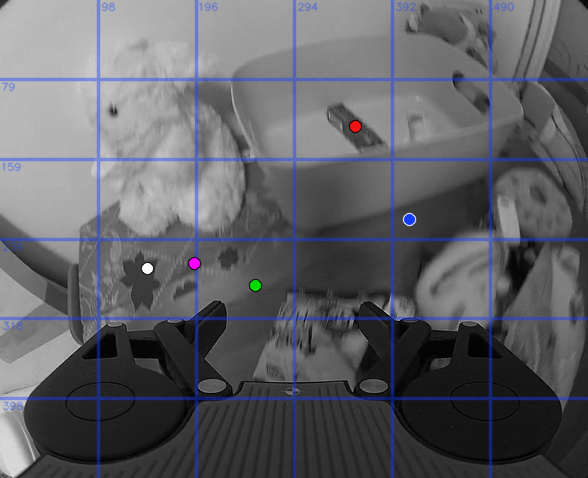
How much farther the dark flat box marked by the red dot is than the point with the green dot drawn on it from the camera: 0.061 m.
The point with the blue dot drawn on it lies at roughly 0.301 m from the camera.
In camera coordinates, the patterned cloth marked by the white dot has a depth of 0.320 m.
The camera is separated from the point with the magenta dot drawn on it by 0.313 m.
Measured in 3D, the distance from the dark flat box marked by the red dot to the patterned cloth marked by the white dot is 0.342 m.
